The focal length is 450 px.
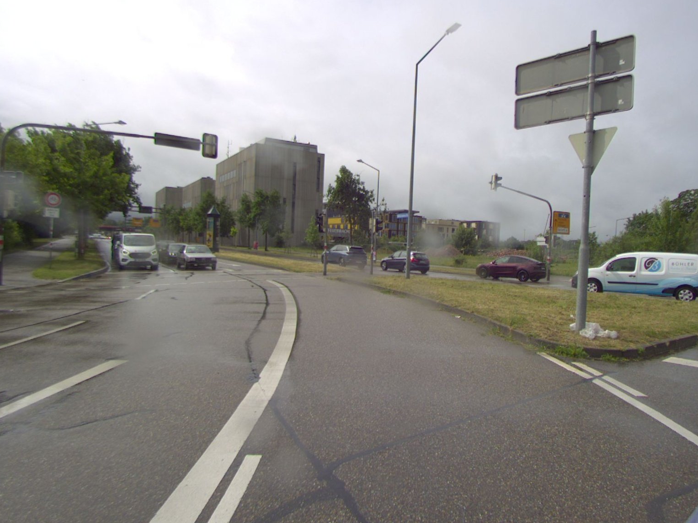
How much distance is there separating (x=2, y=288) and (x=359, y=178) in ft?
125

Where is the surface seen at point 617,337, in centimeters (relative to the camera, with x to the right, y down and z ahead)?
(429, 117, 708)

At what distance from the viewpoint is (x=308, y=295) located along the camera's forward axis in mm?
13988

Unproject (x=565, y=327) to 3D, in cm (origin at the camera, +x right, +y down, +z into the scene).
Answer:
(380, 112, 783)

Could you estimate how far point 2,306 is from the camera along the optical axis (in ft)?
36.5

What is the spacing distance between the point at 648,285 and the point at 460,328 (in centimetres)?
1224

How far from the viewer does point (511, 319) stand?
330 inches

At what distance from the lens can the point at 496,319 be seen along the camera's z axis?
8808 millimetres

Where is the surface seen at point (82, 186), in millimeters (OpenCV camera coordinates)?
(-16867, -4591, 29467)

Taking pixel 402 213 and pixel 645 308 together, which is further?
pixel 402 213

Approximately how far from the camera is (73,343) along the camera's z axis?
6.96 meters

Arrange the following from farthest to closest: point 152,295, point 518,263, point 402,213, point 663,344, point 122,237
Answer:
point 518,263
point 122,237
point 402,213
point 152,295
point 663,344

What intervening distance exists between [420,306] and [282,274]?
12868mm

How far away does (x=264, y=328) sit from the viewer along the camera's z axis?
8.55 metres

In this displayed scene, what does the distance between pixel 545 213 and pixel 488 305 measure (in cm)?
2371

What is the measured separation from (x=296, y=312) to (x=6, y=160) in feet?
72.3

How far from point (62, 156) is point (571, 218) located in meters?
33.4

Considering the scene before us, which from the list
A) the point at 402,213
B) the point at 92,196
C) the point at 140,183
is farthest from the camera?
the point at 140,183

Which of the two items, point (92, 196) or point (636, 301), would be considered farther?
point (92, 196)

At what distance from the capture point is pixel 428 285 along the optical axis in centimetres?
1608

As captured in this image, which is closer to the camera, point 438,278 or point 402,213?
point 438,278

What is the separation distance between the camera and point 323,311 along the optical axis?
10611 millimetres

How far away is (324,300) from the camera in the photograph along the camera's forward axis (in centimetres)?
1279
